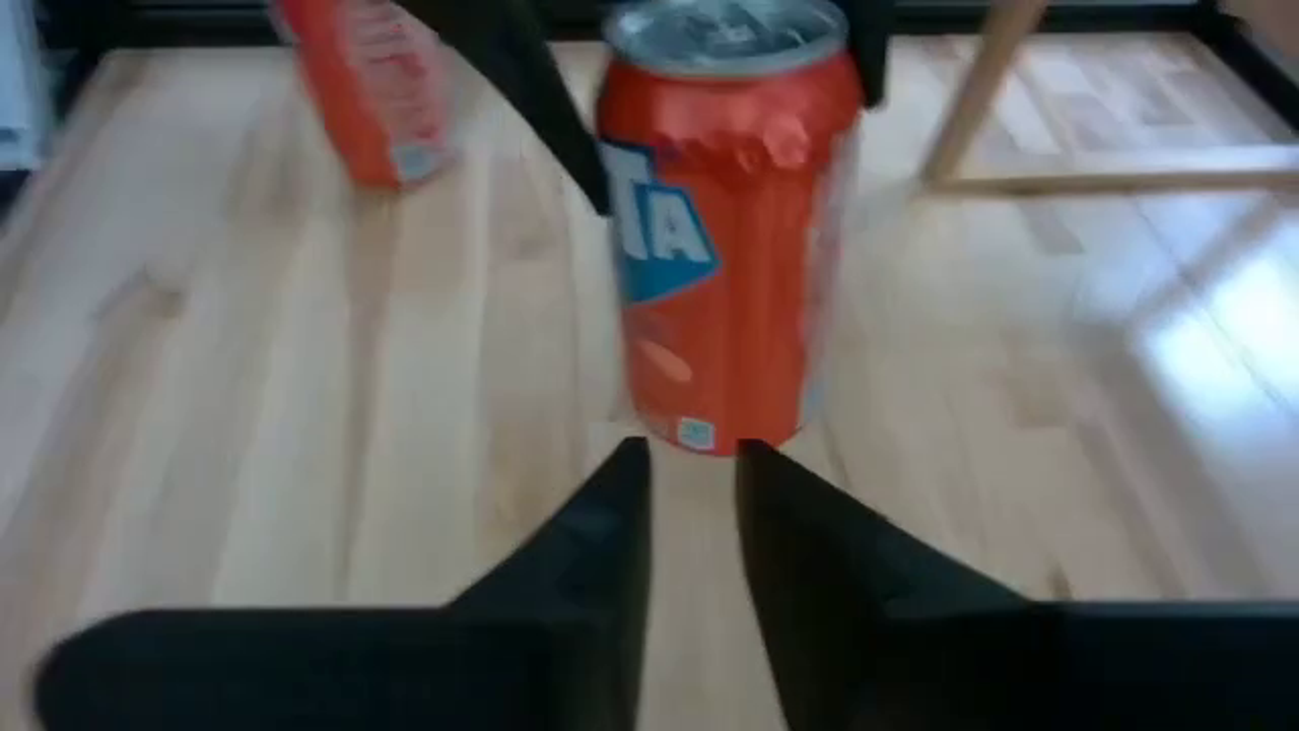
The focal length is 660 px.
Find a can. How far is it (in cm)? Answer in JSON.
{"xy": [727, 104], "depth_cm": 13.1}
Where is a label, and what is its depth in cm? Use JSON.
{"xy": [670, 262], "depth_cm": 15.3}
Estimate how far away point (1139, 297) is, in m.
0.319
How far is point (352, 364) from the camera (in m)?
0.279
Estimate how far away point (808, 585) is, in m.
0.071
